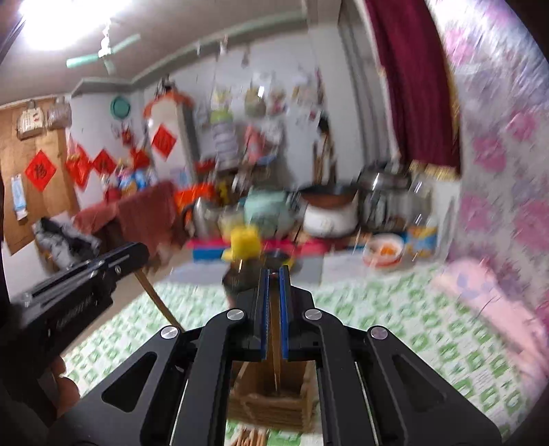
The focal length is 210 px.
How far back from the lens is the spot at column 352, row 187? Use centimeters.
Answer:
The spot at column 352, row 187 is at a depth of 82.7 centimeters.
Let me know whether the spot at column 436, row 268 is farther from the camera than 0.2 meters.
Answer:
yep
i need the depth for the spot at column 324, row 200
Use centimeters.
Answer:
Relative to the camera, the spot at column 324, row 200 sits at a depth of 76.3 centimeters.
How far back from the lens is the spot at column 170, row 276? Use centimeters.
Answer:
The depth of the spot at column 170, row 276 is 74.7 centimeters.
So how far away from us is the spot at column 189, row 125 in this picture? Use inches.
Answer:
Along the camera's viewing axis, the spot at column 189, row 125 is 90.3 inches out.
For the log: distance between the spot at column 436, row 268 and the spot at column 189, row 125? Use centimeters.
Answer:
From the spot at column 436, row 268 to the spot at column 189, row 125 it is 271.3 centimeters.
